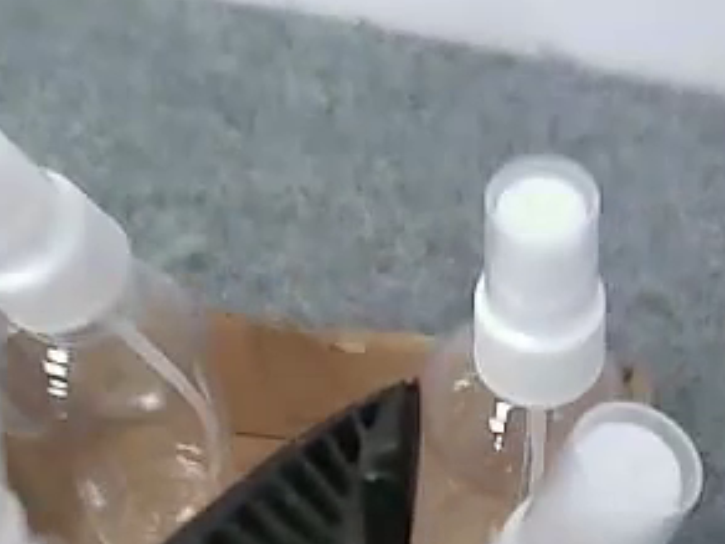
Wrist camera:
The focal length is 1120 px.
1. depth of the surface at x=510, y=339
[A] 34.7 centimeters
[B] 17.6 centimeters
[B] 17.6 centimeters
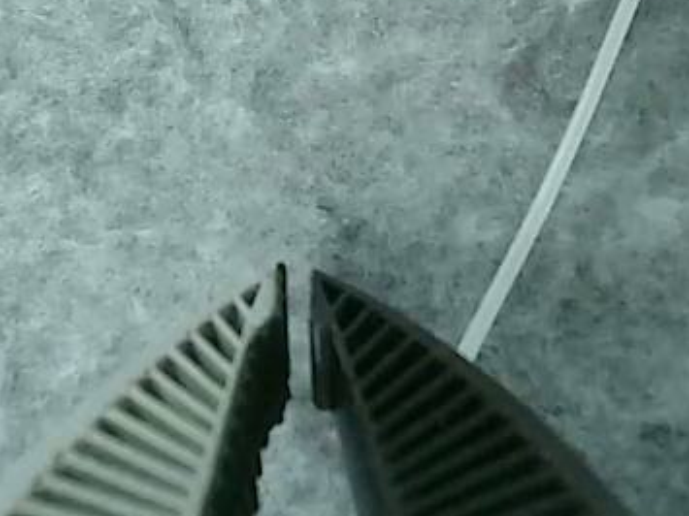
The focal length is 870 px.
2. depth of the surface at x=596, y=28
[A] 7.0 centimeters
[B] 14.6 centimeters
[B] 14.6 centimeters
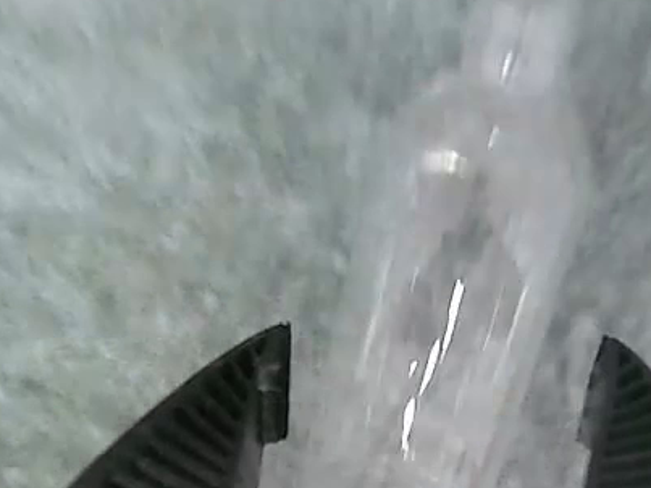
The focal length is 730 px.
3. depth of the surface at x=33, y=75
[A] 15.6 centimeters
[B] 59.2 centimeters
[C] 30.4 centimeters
[A] 15.6 centimeters
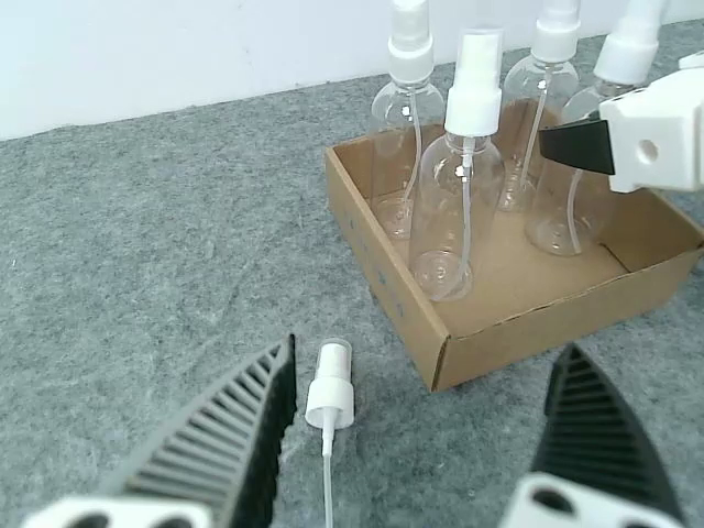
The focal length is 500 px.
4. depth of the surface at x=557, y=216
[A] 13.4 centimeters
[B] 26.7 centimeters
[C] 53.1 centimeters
[B] 26.7 centimeters
